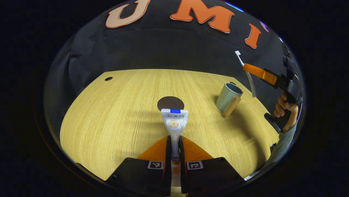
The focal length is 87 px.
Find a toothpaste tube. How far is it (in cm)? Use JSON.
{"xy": [174, 123], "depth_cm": 14.0}
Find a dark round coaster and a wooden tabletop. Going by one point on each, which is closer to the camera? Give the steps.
Dark round coaster: pixel (170, 103), depth ≈ 29.1 cm
Wooden tabletop: pixel (109, 123), depth ≈ 19.5 cm
Compare the depths: 19.5 < 29.1
Closer to the camera: wooden tabletop
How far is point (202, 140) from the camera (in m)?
0.191
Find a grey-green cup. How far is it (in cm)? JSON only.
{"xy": [227, 97], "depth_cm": 24.7}
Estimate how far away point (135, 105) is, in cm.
26.8
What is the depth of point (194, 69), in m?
0.568
